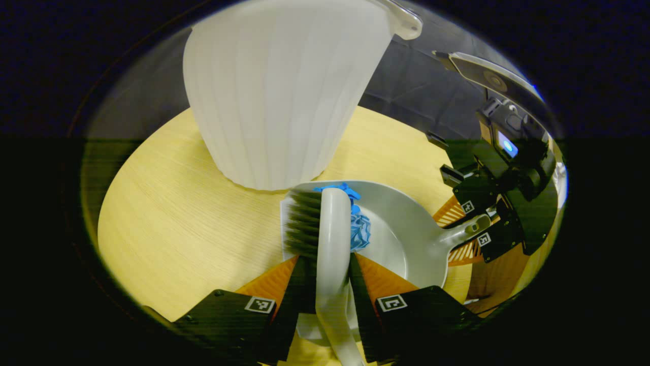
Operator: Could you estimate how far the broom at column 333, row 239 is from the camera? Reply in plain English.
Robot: It's roughly 0.110 m from the lens.
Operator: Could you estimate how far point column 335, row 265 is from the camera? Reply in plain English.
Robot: It's roughly 0.098 m from the lens.
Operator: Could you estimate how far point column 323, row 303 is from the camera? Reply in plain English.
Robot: It's roughly 0.084 m from the lens.
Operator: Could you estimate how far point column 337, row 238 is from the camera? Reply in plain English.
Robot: It's roughly 0.112 m from the lens.
